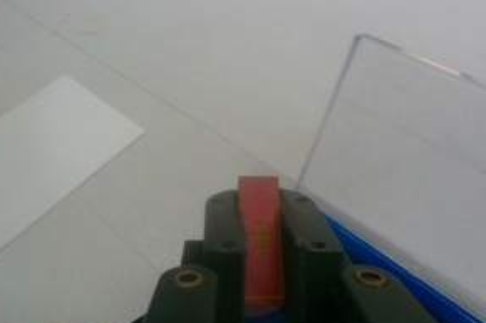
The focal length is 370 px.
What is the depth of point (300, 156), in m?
0.23
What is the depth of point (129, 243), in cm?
20.8
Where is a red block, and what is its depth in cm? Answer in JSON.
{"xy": [258, 236], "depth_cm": 9.5}
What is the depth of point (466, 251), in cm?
18.5
